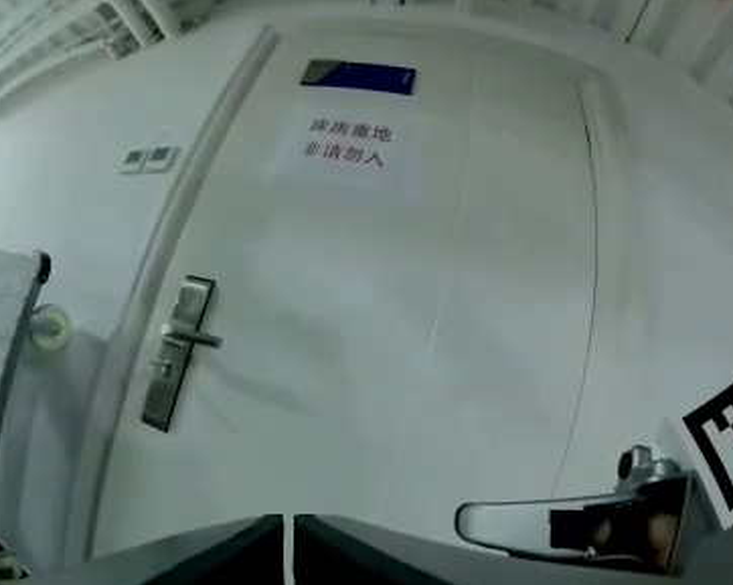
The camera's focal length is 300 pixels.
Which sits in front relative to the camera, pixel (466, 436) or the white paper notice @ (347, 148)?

pixel (466, 436)

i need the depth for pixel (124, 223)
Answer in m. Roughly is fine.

Its depth is about 0.67m.

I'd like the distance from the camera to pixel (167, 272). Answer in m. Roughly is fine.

About 0.59m from the camera.

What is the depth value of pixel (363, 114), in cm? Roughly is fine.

About 72cm from the camera.

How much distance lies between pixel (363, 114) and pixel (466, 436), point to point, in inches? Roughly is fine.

approx 28in

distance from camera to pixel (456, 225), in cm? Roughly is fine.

Depth: 63cm.

